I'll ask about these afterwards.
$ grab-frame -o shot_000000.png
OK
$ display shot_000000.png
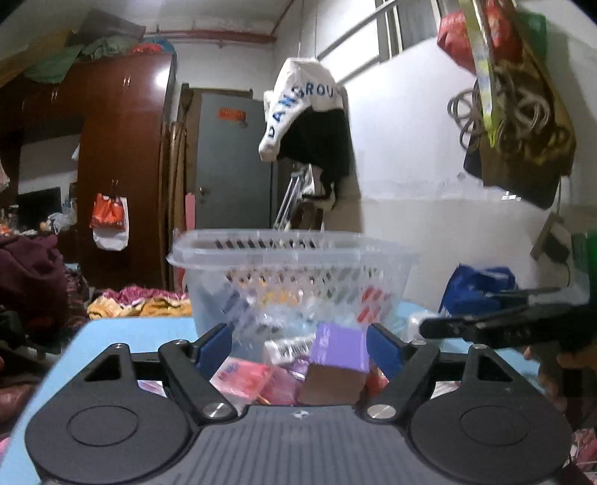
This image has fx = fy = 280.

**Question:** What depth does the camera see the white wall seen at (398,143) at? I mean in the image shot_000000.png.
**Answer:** 102.7 centimeters.

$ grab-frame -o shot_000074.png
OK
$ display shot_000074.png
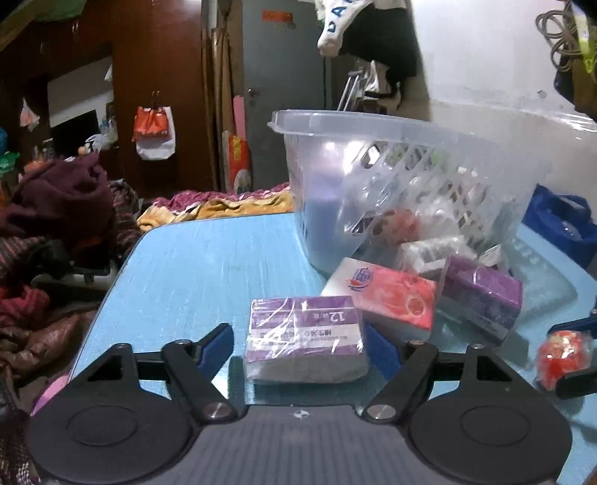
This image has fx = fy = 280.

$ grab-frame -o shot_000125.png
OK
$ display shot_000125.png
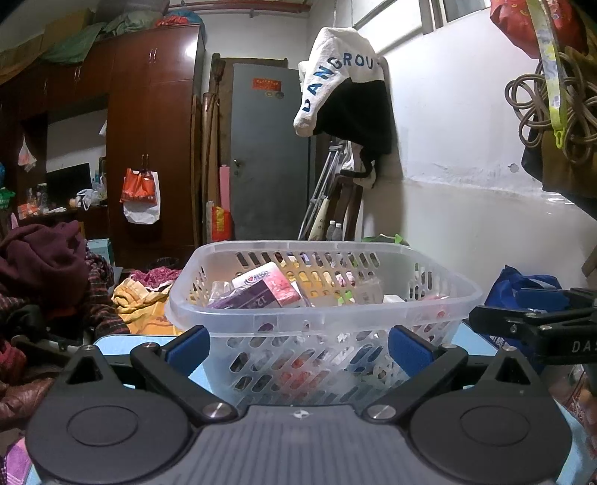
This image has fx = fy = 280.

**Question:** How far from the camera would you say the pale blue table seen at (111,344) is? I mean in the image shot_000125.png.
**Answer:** Approximately 31.1 centimeters.

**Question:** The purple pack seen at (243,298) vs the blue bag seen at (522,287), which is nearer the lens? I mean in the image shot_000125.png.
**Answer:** That's the purple pack.

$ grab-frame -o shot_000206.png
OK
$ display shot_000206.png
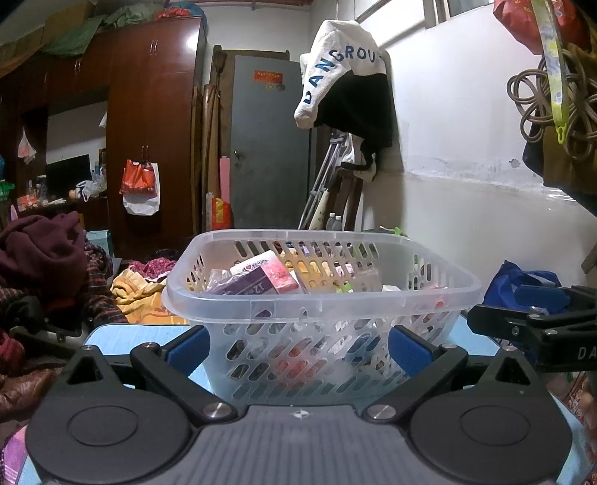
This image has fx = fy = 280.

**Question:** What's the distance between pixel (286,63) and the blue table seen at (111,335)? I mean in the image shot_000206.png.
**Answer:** I'd say 271.9 centimeters.

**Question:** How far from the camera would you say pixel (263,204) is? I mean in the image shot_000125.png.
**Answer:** Looks like 258.6 centimeters.

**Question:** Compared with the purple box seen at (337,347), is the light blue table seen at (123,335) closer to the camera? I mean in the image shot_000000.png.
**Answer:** no

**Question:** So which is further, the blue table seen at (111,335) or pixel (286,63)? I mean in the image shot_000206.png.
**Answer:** pixel (286,63)

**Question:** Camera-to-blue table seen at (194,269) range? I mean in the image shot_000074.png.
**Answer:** 24.4 centimeters from the camera.

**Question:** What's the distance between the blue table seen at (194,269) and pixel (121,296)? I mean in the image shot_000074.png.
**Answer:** My estimate is 7.3 centimeters.

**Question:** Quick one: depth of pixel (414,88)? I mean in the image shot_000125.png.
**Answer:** Looks like 95.8 centimeters.

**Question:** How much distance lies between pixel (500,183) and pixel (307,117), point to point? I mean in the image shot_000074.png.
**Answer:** They're about 18.1 centimeters apart.

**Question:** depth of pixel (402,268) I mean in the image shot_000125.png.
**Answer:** Maybe 36.9 centimeters.

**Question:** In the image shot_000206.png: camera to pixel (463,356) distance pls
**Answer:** The depth is 8.3 centimeters.

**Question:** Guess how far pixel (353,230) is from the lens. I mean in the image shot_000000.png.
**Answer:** The camera is 140.0 centimeters from pixel (353,230).

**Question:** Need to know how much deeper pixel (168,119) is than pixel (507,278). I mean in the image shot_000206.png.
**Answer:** Close to 126.4 centimeters.

